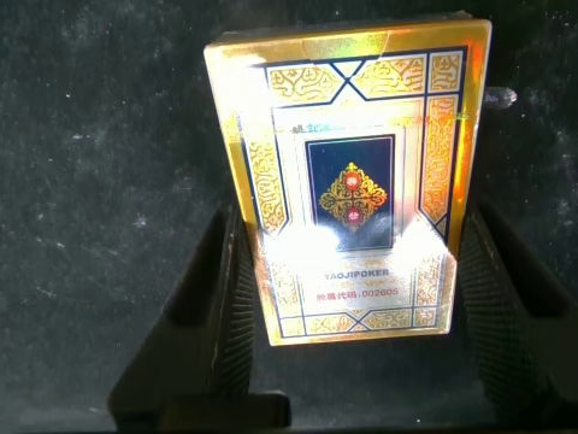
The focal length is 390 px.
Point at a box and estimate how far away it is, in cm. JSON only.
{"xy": [348, 104], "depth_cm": 9.1}
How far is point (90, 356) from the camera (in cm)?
15.8
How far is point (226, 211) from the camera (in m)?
0.112
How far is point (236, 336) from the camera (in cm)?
9.1
